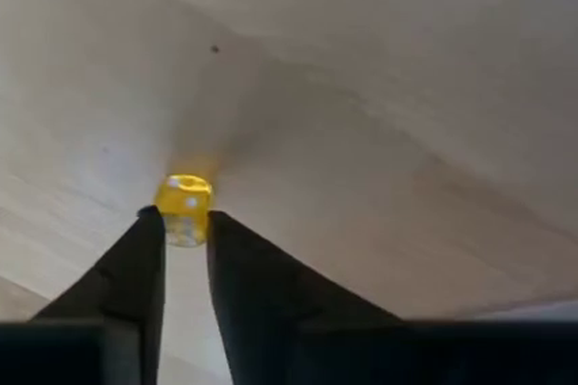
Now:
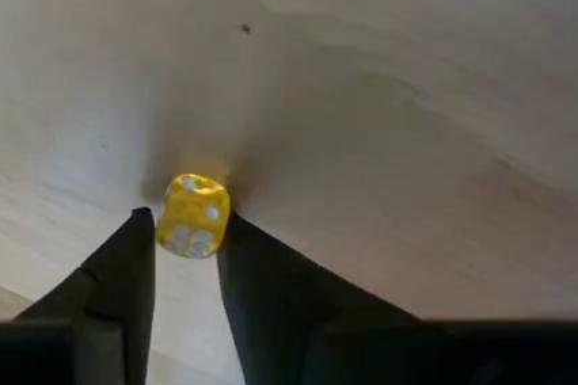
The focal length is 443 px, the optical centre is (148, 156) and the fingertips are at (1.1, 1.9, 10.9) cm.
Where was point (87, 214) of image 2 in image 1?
[92, 212]
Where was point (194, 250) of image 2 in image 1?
[181, 238]
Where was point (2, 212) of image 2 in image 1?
[19, 211]
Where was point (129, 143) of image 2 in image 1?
[128, 148]
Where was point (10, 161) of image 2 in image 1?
[26, 165]
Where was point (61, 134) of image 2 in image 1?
[70, 141]
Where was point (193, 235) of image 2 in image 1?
[180, 225]
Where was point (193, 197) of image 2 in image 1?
[180, 193]
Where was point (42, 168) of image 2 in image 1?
[55, 171]
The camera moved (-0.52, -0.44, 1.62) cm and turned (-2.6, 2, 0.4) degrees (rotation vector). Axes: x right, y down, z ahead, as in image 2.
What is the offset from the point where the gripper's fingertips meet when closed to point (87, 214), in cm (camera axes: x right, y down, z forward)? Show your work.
In image 1: (92, 212)
Lens distortion: small
With the camera's turn undone = (92, 212) rotated by (2.6, -2, -0.4) degrees = (77, 192)
Shift in y = 192 - 214 = -22 px
Pixels from centre = 192 - 156 = 36 px
Depth = (focal length * move down - pixels from centre * move ahead) / shift = (443 * (-0.44) - 36 * 1.62) / (-22) = (-194.92 - 58.32) / (-22) = -253.24 / (-22) = 11.5 cm
Right of the camera = (x - centre x) * depth / focal length = (87 - 148) * 11.5 / 443 = -1.6 cm
Down from the camera = (y - centre y) * depth / focal length = (214 - 156) * 11.5 / 443 = 1.5 cm
Offset = (right, down, depth) - fingertips = (-1.6, 1.5, 11.5) - (1.1, 1.9, 10.9) = (-2.7, -0.4, 0.6) cm
Would closing now pinch that exact spot? maybe
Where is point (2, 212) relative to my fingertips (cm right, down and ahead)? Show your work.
In image 1: (19, 211)
Lens distortion: small
With the camera's turn undone = (19, 211) rotated by (2.6, -2, -0.4) degrees = (3, 192)
Shift in y = 192 - 212 = -20 px
Pixels from centre = 192 - 156 = 36 px
Depth = (focal length * move down - pixels from centre * move ahead) / shift = (443 * (-0.44) - 36 * 1.62) / (-20) = (-194.92 - 58.32) / (-20) = -253.24 / (-20) = 12.7 cm
Right of the camera = (x - centre x) * depth / focal length = (2 - 148) * 12.7 / 443 = -4.2 cm
Down from the camera = (y - centre y) * depth / focal length = (212 - 156) * 12.7 / 443 = 1.6 cm
Offset = (right, down, depth) - fingertips = (-4.2, 1.6, 12.7) - (1.1, 1.9, 10.9) = (-5.3, -0.3, 1.8) cm
Would closing now pinch that exact spot? no
